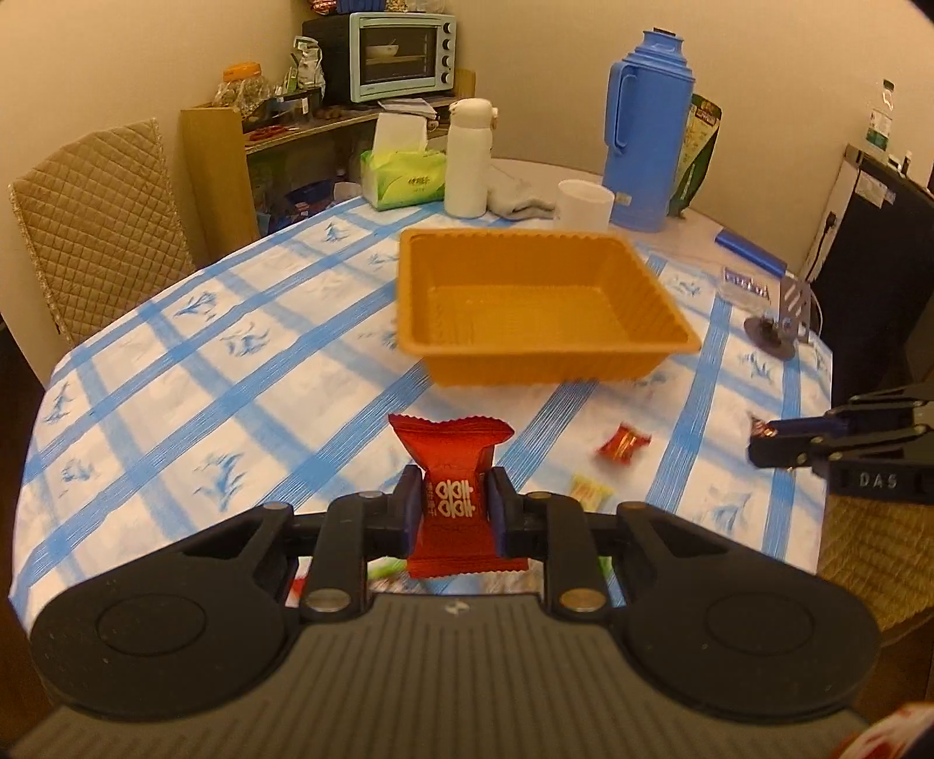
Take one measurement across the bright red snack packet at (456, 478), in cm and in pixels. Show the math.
Actual span: about 5.7 cm
Opposite edges: (450, 419), (467, 574)
Apparent span = sqrt((467 - 450)^2 + (574 - 419)^2) = 156 px
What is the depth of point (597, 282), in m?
0.522
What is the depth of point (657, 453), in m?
0.348
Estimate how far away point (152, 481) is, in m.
0.296
